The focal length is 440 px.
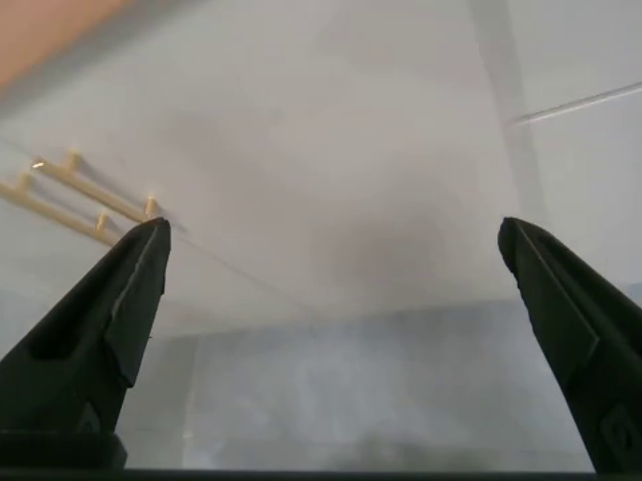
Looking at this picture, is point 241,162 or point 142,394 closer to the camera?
point 241,162

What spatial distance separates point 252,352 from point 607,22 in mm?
990

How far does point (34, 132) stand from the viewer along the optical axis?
0.409 metres

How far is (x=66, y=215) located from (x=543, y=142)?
553 millimetres

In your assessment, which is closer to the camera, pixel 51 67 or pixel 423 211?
pixel 51 67

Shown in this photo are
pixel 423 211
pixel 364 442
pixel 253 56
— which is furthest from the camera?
pixel 364 442

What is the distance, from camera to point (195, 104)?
374 millimetres

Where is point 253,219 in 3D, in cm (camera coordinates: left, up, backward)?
(8.6, 2.6, -54.8)

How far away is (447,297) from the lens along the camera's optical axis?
0.769 m

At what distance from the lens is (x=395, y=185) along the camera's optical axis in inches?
18.65

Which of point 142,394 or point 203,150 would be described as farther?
point 142,394

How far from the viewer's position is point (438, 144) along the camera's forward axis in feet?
1.363

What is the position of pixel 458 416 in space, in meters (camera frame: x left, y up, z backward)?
(-0.255, -0.329, -0.819)

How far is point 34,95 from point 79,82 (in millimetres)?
49

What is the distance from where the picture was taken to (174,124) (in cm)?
39.7

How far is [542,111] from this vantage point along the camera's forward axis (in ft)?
1.238

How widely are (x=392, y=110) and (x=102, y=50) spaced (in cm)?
23.5

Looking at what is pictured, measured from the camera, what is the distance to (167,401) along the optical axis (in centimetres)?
103.5

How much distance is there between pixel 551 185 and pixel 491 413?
1.629 feet

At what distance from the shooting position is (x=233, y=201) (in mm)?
511

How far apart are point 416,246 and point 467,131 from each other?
228mm

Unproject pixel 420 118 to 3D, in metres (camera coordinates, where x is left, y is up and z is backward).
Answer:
(-0.087, 0.108, -0.386)

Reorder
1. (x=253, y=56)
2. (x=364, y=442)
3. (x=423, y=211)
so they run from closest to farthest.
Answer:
(x=253, y=56)
(x=423, y=211)
(x=364, y=442)
